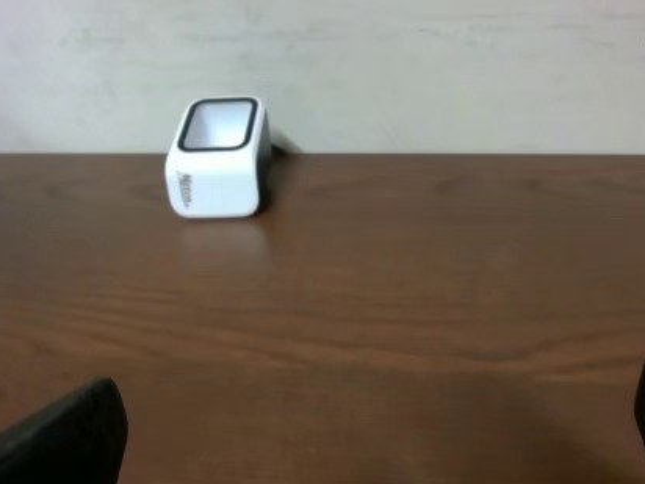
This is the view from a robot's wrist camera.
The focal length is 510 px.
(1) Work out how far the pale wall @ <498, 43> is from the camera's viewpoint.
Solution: 52.0 cm
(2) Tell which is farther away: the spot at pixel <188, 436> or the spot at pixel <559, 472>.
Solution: the spot at pixel <188, 436>
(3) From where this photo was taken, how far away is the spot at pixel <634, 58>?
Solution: 50.3 cm
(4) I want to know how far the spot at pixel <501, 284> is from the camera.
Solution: 38.5 cm
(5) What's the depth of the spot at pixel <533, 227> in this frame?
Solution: 44.8 cm
